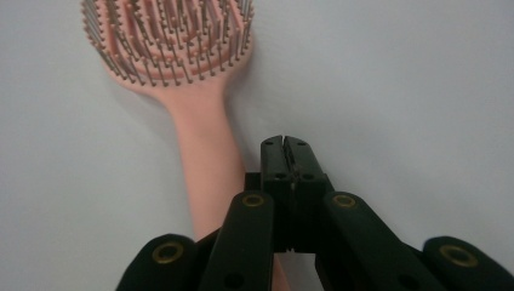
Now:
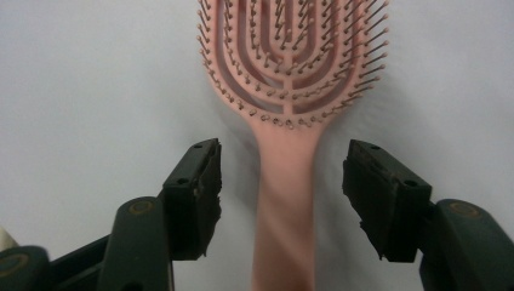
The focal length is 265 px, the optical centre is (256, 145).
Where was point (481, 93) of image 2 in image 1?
[344, 85]
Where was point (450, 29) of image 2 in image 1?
[308, 38]
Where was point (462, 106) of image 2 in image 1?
[330, 95]
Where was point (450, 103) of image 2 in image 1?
[319, 94]
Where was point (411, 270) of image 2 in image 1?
[311, 267]
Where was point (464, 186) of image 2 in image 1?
[348, 167]
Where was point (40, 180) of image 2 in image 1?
out of view
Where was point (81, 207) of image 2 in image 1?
out of view
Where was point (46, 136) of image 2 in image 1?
out of view
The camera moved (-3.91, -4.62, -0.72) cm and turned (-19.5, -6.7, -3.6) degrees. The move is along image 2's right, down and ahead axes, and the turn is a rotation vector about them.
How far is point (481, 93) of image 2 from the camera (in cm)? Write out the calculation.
Match in image 1: (344, 85)
Lens distortion: small
Without the rotation = (344, 85) rotated by (19.5, 6.7, 3.6) degrees = (405, -20)
Shift in y = -20 - 93 = -113 px
Pixels from centre = -20 - 145 = -165 px
Depth = (focal length * move down - pixels from centre * move ahead) / shift = (265 * (-4.62) - (-165) * (-0.72)) / (-113) = (-1224.3 - 118.8) / (-113) = -1343.1 / (-113) = 11.9 cm
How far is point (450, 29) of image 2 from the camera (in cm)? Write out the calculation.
Match in image 1: (308, 38)
Lens distortion: small
Without the rotation = (308, 38) rotated by (19.5, 6.7, 3.6) degrees = (370, -91)
Shift in y = -91 - 29 = -120 px
Pixels from centre = -91 - 145 = -236 px
Depth = (focal length * move down - pixels from centre * move ahead) / shift = (265 * (-4.62) - (-236) * (-0.72)) / (-120) = (-1224.3 - 169.92) / (-120) = -1394.22 / (-120) = 11.6 cm
